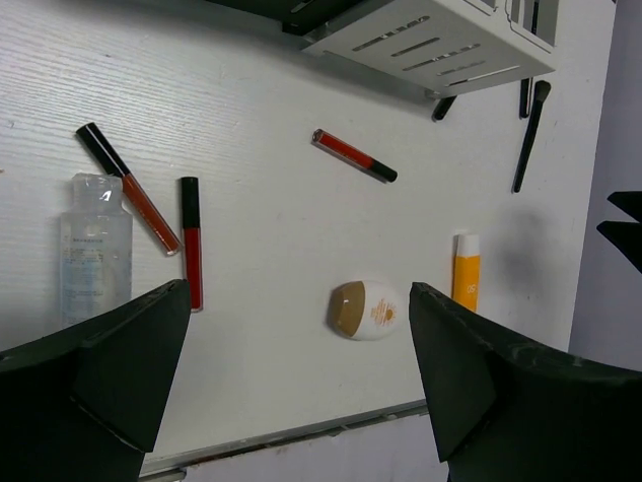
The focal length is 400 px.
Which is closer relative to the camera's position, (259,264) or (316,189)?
(259,264)

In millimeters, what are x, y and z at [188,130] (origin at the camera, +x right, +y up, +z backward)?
(-100, 84, -299)

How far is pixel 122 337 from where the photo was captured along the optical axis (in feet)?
0.316

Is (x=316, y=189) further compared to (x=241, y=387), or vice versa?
(x=316, y=189)

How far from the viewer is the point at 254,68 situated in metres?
0.325

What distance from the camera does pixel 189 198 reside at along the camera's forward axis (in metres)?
0.295

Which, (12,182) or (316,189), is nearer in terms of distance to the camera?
(12,182)

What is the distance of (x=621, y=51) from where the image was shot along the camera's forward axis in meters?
0.746

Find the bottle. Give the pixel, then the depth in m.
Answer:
[94,253], 0.234 m

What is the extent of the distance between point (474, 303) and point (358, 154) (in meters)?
0.263

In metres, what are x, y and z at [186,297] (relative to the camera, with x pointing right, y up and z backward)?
(-0.050, -0.021, -0.146)

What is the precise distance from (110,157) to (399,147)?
28.5 cm

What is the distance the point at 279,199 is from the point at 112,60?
0.526 ft

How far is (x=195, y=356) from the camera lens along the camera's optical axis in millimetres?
319

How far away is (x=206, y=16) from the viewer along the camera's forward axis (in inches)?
11.76

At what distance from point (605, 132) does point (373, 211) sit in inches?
23.98

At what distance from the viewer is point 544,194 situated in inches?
24.73

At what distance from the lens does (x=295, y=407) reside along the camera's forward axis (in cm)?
38.3
